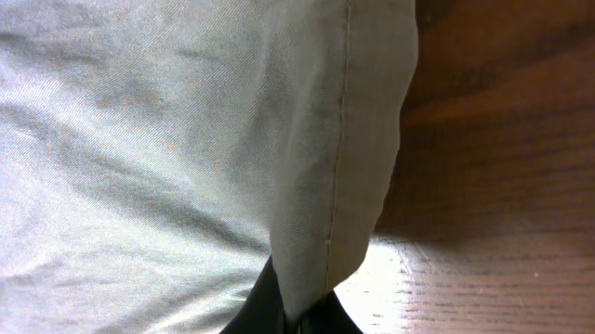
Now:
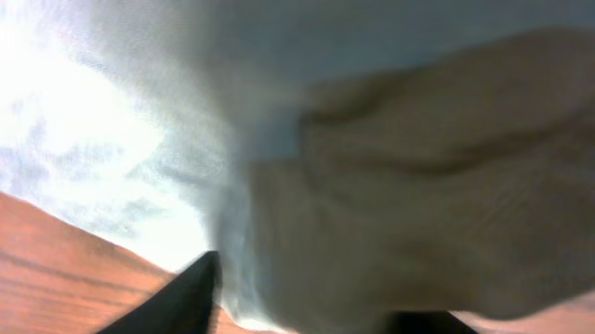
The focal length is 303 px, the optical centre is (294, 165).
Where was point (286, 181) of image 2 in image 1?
out of view
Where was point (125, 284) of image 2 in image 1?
out of view
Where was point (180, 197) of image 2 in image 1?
out of view
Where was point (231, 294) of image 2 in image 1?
out of view
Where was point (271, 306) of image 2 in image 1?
out of view
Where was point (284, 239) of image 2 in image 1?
out of view
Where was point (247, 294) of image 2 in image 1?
out of view
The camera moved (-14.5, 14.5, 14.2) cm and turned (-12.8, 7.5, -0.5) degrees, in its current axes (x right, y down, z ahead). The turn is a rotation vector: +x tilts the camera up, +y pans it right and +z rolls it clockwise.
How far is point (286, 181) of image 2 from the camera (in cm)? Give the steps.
In image 1: out of view, so can't triangulate
Depth by eye: about 9.6 cm
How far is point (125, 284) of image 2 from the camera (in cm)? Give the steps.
In image 1: out of view, so can't triangulate
Depth by eye: about 14.6 cm
